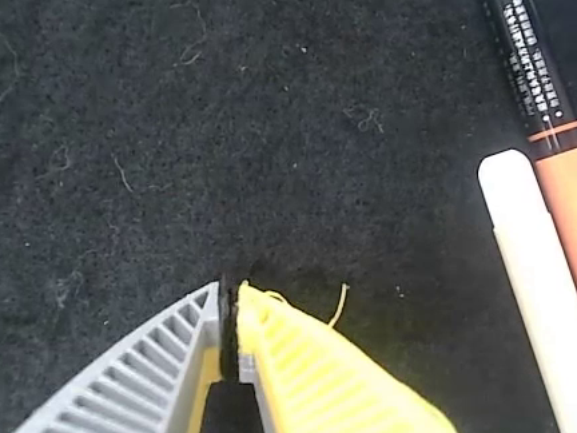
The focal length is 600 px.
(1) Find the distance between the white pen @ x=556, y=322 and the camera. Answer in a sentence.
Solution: It's about 13.2 cm away.
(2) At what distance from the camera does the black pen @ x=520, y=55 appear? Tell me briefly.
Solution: 13.8 cm from the camera.
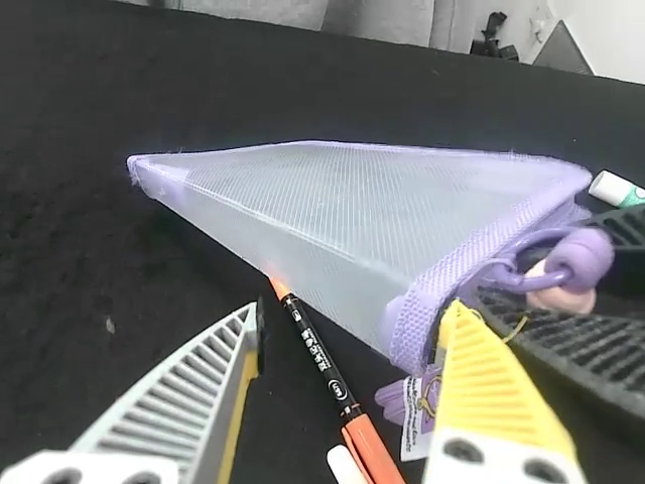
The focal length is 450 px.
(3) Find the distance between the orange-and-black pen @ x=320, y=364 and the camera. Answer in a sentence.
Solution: It's about 25.7 cm away.
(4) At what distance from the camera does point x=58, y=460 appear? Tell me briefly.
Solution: 7.0 cm from the camera.
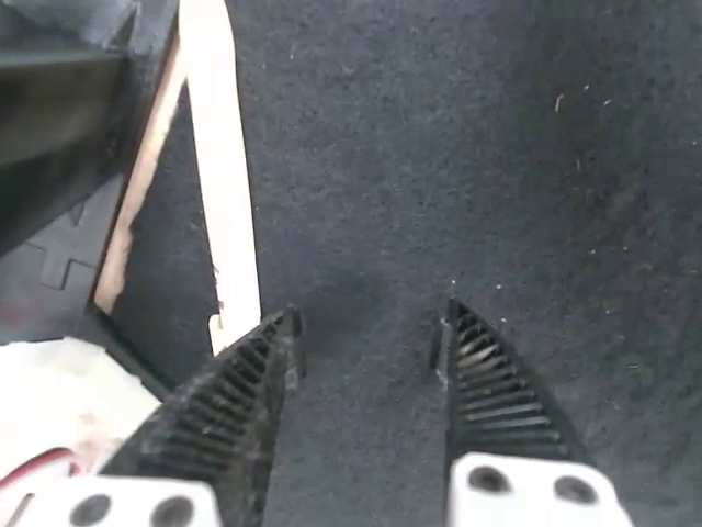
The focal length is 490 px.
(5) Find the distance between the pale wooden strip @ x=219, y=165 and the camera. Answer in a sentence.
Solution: It's about 12.8 cm away.
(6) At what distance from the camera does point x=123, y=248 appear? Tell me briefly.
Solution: 13.6 cm from the camera.
